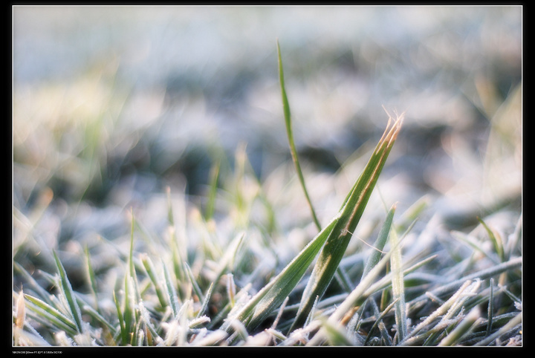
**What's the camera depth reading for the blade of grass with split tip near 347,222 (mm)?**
138 mm

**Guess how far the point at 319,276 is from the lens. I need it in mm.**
142 mm

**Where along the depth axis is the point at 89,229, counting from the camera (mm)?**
198 mm

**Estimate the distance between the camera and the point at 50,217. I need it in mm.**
201 mm

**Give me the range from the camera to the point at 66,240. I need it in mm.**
194 mm

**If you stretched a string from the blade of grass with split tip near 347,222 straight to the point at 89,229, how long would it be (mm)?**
116 mm

